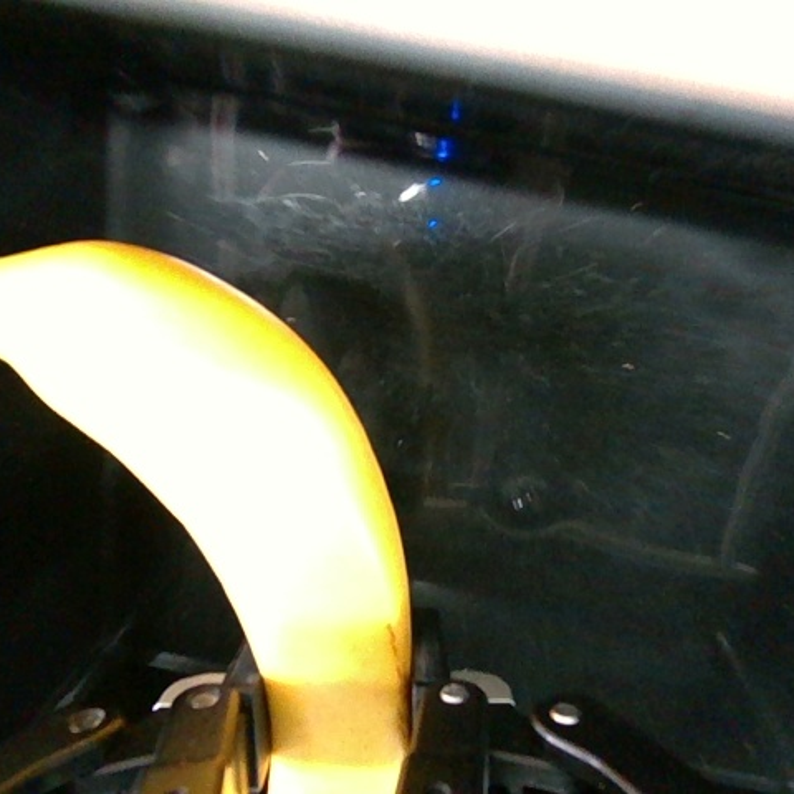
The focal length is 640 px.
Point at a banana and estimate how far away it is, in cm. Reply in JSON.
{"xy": [146, 351], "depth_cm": 9.4}
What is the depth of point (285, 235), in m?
0.20
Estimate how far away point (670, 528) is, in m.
0.23
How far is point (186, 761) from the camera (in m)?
0.09
